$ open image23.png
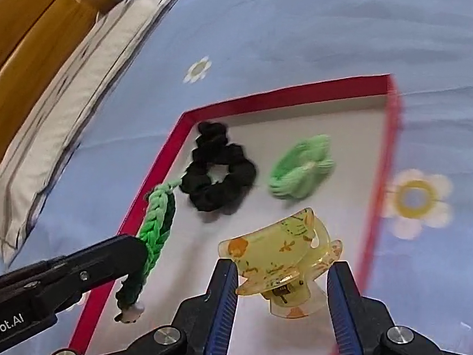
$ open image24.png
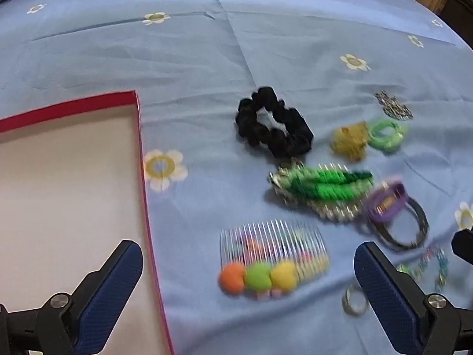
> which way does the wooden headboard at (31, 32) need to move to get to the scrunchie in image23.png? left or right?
Right.
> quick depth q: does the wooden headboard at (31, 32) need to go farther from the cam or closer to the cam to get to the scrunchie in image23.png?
Closer.
